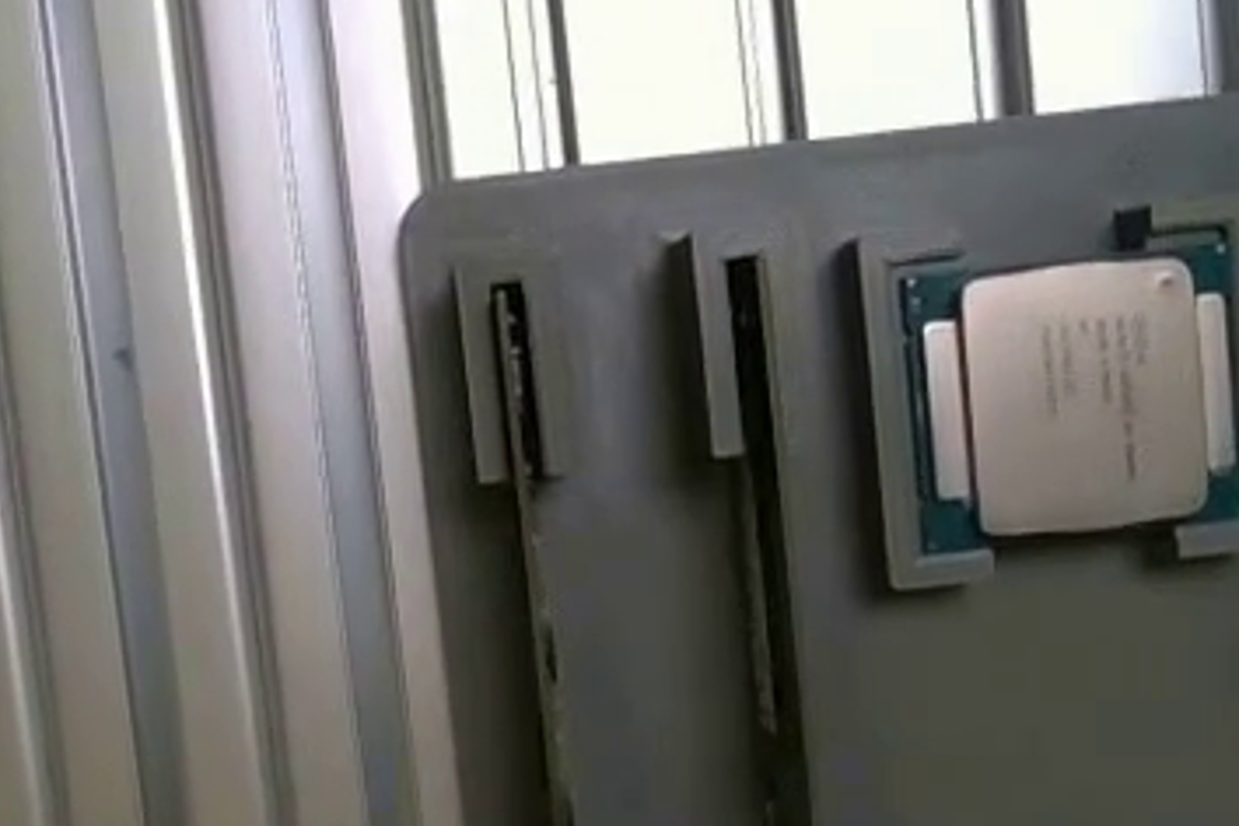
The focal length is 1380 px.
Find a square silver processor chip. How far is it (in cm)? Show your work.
Pixel: (1083, 355)
Edge pixels: (1072, 263), (1097, 531)
Size in pixels = sqrt((1097 - 1072)^2 + (531 - 263)^2) = 269 px
True size: about 4.3 cm
Distance from the camera = focal length * true size / size in pixels = 1380 * 4.3 / 269 = 22.1 cm
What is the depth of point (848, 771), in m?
0.237
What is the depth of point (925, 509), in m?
0.223
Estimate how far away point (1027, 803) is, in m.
0.237
